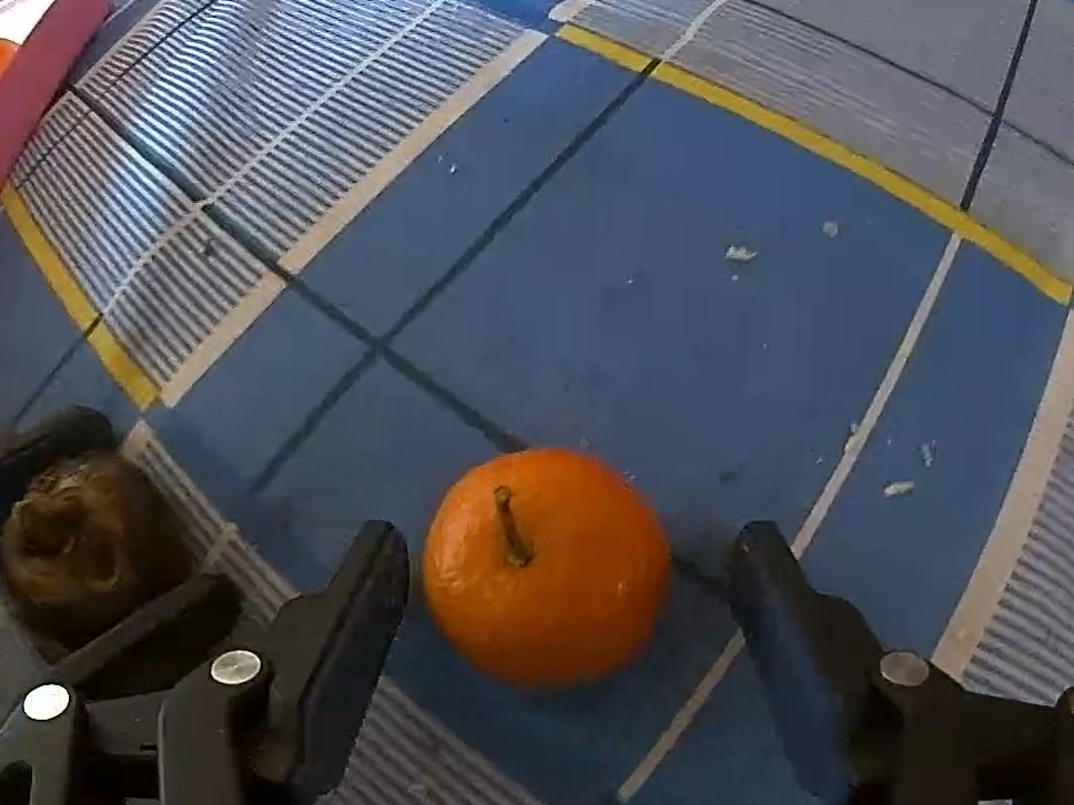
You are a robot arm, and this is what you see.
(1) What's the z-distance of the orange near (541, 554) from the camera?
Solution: 9.3 centimeters
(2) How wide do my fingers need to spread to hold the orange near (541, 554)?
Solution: 3.8 centimeters
